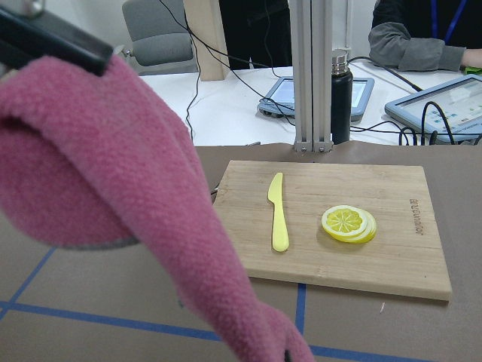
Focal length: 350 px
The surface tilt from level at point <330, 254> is 1 deg.
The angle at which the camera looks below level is 38 deg.
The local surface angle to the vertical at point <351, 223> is 88 deg.
